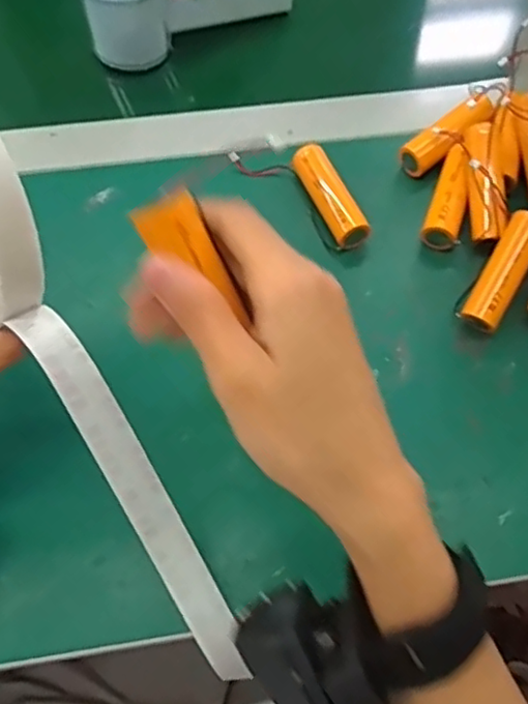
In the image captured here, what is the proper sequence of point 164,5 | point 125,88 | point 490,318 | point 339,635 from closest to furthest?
point 339,635 → point 490,318 → point 164,5 → point 125,88

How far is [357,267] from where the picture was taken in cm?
39.8

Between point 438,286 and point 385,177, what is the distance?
0.088 meters

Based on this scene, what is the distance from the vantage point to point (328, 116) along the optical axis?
1.507 feet

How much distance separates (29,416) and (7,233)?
0.142 meters

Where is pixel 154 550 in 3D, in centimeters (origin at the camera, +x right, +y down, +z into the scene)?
(-5.0, 9.3, 30.5)

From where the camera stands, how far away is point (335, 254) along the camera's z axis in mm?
402

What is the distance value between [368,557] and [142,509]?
0.381ft

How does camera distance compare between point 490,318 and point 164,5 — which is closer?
point 490,318

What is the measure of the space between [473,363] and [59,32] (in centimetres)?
91.0

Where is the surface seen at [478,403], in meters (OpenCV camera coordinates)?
(0.121, 0.029, 0.350)

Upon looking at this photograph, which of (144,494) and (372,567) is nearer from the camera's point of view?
(372,567)

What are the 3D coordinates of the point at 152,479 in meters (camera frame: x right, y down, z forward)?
(-0.050, 0.059, 0.300)

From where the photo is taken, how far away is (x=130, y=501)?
29.1 centimetres

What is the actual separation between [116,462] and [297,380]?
4.76 inches

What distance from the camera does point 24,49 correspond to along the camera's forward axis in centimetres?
102.8

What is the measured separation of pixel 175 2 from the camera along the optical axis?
1.542ft

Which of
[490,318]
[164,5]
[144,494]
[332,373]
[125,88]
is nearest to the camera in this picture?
[332,373]

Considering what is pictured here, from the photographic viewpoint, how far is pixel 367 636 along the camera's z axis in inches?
9.06

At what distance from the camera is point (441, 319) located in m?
0.379

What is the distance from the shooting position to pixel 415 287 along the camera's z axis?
39.1cm

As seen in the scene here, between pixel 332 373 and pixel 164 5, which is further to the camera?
pixel 164 5

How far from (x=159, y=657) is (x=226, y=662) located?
24.2 cm
